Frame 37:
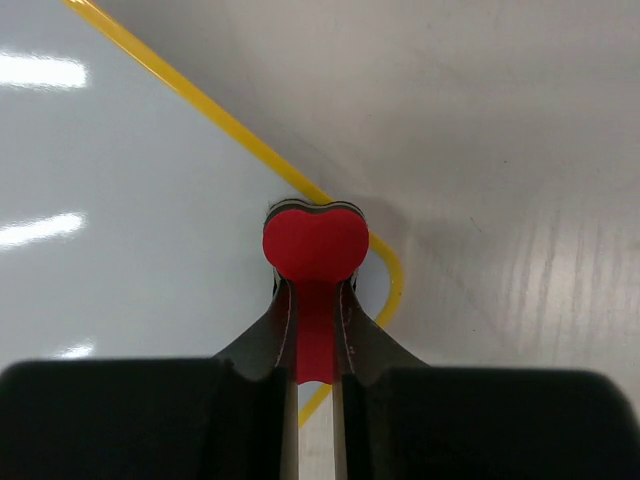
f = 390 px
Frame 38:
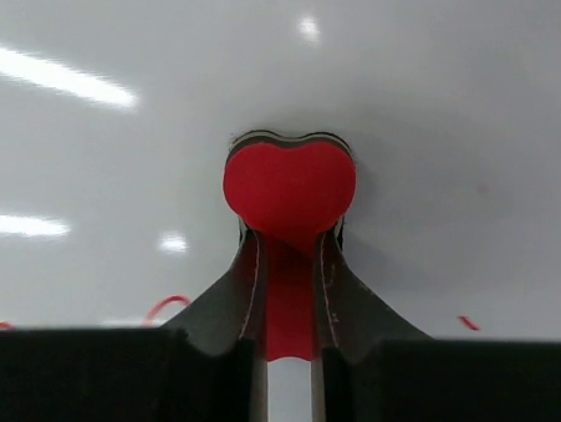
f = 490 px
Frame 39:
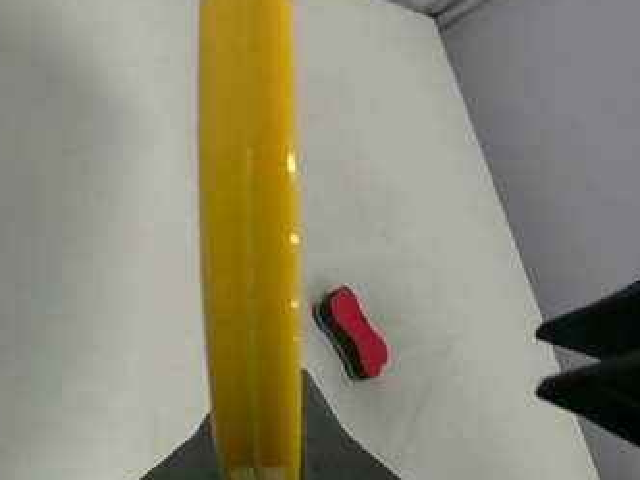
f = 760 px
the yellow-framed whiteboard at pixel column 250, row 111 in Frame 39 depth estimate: 5.9 cm
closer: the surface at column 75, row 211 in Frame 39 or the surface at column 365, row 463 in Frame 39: The surface at column 365, row 463 in Frame 39
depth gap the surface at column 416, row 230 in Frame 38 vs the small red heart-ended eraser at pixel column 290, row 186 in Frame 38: 2.6 cm
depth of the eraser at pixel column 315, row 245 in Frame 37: 13.3 cm
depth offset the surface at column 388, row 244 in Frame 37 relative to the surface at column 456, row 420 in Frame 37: 15.1 cm
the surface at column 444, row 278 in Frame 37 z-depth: 17.3 cm
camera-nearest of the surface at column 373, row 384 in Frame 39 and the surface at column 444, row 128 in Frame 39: The surface at column 373, row 384 in Frame 39
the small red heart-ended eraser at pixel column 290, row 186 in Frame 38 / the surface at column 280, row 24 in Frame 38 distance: 4.9 cm
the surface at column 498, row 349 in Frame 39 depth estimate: 82.0 cm
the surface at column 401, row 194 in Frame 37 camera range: 17.9 cm
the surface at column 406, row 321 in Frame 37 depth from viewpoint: 18.0 cm
